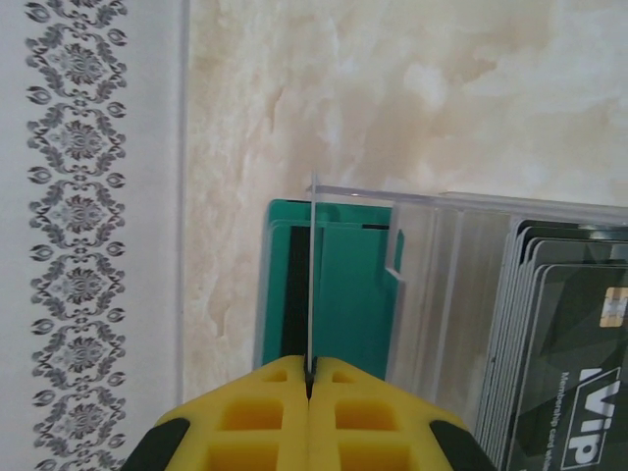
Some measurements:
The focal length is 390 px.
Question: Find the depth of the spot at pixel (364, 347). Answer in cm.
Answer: 14.3

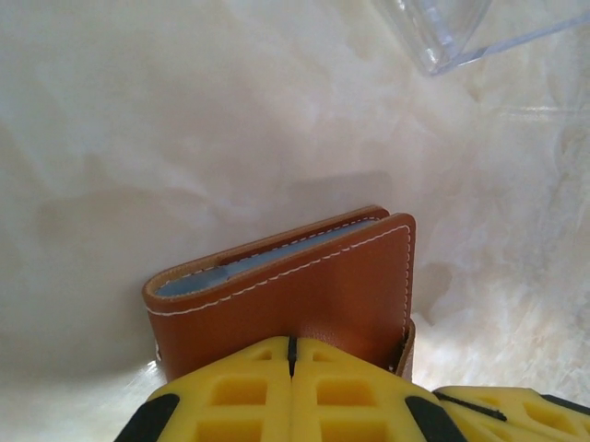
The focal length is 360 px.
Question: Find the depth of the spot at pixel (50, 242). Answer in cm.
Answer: 7.1

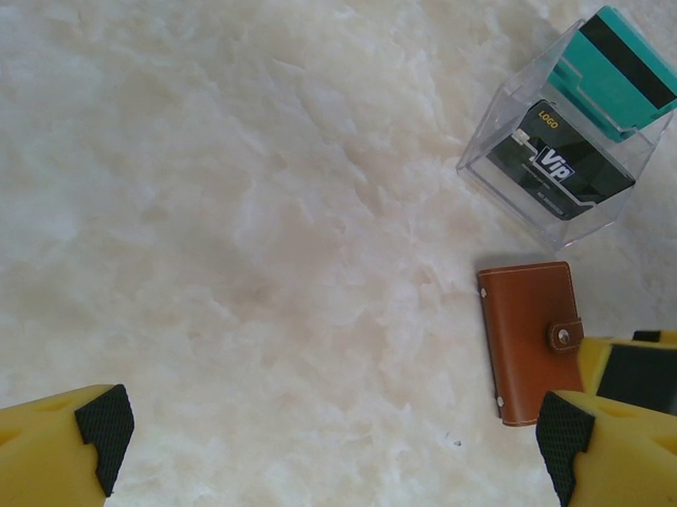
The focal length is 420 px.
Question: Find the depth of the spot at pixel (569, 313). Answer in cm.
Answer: 29.3

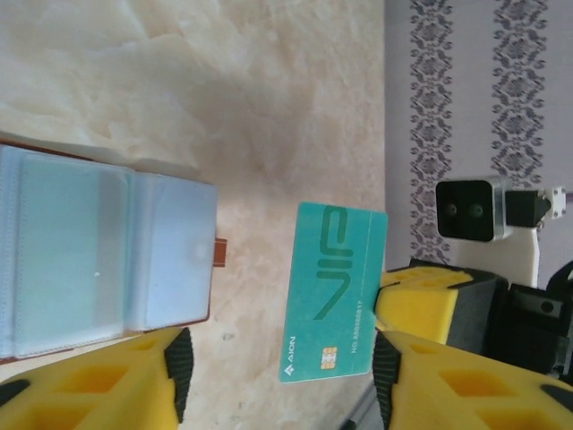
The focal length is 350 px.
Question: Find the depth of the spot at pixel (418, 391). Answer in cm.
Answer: 6.6

